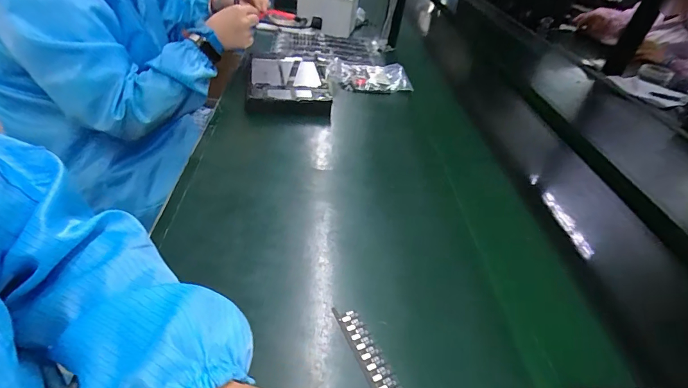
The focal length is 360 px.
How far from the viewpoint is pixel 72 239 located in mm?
274

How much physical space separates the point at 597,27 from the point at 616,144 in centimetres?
99.6

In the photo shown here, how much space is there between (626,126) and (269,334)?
1277 mm

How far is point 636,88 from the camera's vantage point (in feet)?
4.06

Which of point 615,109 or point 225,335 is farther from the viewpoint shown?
point 615,109

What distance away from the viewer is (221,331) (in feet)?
0.87

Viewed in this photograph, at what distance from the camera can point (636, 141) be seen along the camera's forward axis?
111.9 cm

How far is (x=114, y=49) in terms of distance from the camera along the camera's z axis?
1.925 ft

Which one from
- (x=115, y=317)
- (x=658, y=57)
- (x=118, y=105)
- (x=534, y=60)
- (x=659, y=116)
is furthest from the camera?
(x=534, y=60)

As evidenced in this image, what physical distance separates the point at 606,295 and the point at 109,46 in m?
1.27

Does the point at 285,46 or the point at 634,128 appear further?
the point at 634,128

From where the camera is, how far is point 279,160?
590mm

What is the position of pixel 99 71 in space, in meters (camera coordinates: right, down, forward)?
(-0.382, -0.191, 0.570)

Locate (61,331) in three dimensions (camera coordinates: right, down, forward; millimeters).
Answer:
(-205, 100, 265)

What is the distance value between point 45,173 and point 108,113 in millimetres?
333

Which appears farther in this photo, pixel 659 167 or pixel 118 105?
pixel 659 167

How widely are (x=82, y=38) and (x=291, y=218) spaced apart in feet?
1.42

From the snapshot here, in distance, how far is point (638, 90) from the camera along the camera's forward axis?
123.3 centimetres

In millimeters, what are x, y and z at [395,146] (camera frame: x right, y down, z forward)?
(109, -101, 780)

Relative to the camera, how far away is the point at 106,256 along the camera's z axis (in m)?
0.29

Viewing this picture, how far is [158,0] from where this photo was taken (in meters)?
0.80

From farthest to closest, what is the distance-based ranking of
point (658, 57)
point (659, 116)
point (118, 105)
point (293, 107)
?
point (658, 57)
point (659, 116)
point (293, 107)
point (118, 105)

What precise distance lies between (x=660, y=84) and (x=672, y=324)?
87.6cm
